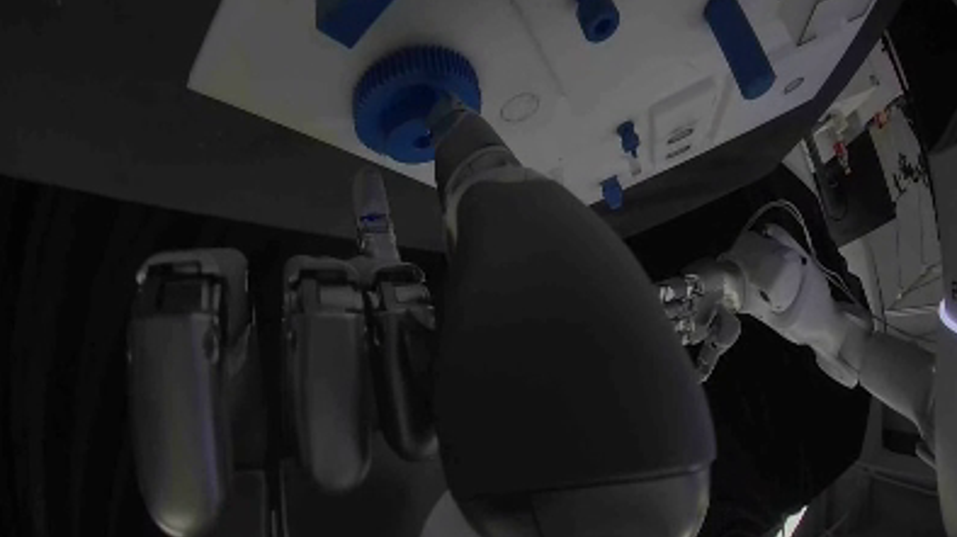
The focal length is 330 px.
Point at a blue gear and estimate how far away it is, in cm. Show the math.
Pixel: (394, 98)
Edges: (368, 147), (457, 54)
Span in the image = sqrt((457 - 368)^2 + (147 - 54)^2) = 129 px
True span: about 5.4 cm
Depth = focal length * true span / span in the image = 330 * 5.4 / 129 = 13.8 cm
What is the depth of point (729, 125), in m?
0.240
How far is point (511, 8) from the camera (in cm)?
11.6
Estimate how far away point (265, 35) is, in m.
0.101
